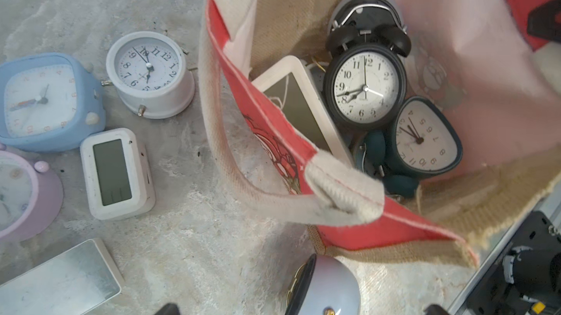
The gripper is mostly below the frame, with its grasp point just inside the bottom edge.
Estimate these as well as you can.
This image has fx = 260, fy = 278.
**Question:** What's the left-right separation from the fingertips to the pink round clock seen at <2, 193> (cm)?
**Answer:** left by 30.1 cm

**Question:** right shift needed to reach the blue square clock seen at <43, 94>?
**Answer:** no

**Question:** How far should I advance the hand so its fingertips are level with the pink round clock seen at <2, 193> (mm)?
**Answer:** 156 mm

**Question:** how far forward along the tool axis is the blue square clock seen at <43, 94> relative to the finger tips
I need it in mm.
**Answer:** 213 mm

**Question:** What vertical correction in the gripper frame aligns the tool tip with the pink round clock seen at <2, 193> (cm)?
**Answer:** down by 4.9 cm

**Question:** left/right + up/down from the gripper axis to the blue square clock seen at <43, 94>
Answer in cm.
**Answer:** left by 27.6 cm; up by 2.9 cm

